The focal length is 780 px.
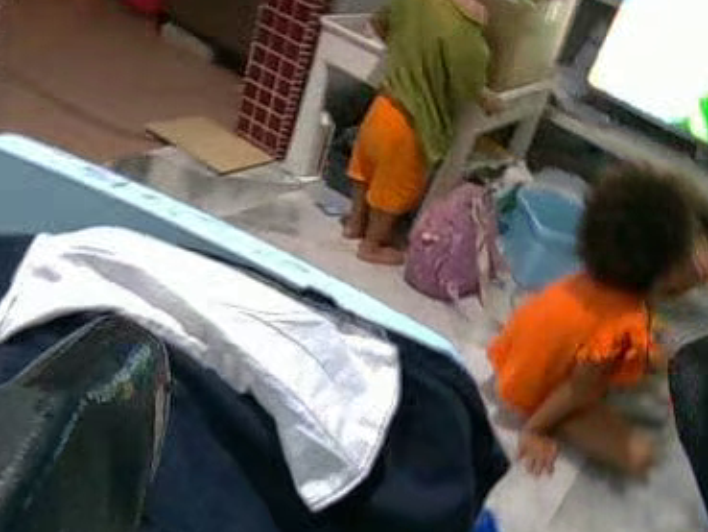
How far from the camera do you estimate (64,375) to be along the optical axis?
0.077m

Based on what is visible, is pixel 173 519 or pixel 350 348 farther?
pixel 350 348

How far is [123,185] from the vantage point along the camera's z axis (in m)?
0.502

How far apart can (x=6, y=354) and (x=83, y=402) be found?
316mm

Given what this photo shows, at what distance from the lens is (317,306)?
43.7 centimetres

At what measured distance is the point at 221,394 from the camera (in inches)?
15.02

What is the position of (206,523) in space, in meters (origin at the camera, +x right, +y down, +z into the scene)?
(-0.061, 0.107, 0.317)

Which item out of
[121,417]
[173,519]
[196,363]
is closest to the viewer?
[121,417]

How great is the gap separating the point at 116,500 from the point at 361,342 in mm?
345

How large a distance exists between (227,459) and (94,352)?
30.2 centimetres

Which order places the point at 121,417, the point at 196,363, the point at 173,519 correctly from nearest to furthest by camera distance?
the point at 121,417
the point at 173,519
the point at 196,363

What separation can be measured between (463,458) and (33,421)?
385 mm

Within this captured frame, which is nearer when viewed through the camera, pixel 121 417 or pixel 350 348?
pixel 121 417

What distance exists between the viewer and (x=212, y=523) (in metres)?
0.320

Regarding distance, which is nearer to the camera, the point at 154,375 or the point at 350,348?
the point at 154,375

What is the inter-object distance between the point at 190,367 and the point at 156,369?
11.41 inches

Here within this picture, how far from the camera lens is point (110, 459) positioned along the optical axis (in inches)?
3.16

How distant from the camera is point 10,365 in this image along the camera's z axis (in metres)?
0.347

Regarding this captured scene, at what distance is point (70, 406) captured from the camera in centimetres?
7.2

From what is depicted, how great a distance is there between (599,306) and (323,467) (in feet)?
3.080

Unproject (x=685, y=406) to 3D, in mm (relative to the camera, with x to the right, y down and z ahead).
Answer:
(43, 18, 98)

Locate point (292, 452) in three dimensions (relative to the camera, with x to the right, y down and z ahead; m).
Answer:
(-0.030, 0.092, 0.377)

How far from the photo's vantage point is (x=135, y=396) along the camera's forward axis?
0.090m
